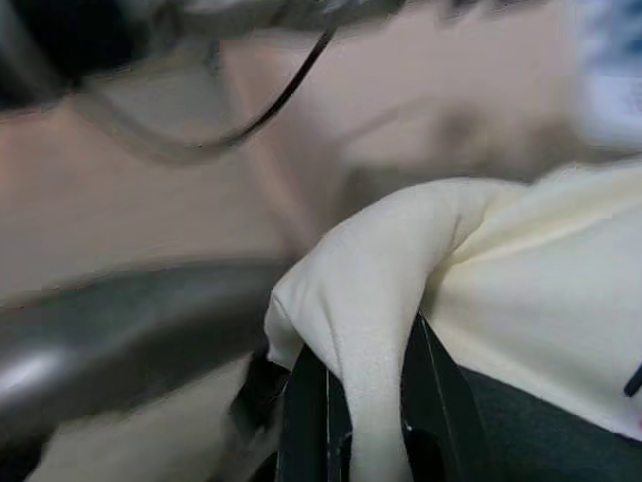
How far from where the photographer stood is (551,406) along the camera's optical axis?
0.10 m

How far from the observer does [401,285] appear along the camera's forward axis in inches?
3.13

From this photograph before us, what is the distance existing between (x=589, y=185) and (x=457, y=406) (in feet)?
0.25

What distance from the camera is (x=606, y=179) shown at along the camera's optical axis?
11.6 cm

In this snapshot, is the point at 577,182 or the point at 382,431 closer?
the point at 382,431

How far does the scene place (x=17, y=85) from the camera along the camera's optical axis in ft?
0.61

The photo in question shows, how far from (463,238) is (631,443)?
0.05 meters

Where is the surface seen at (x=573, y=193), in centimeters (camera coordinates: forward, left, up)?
(11.3, -6.4, 1.2)

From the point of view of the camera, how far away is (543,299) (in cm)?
10.3

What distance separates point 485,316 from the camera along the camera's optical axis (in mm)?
108

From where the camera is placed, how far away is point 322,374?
74mm

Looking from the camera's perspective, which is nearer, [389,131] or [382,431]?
[382,431]

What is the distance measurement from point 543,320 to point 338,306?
5.3cm

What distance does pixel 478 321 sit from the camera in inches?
4.25

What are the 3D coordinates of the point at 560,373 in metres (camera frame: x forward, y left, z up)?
(0.098, -0.052, -0.029)

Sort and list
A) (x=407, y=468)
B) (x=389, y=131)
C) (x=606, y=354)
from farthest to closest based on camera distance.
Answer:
(x=389, y=131) → (x=606, y=354) → (x=407, y=468)

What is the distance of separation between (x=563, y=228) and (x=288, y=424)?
83 millimetres

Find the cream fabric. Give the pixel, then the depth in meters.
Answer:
[360, 305], 0.077 meters
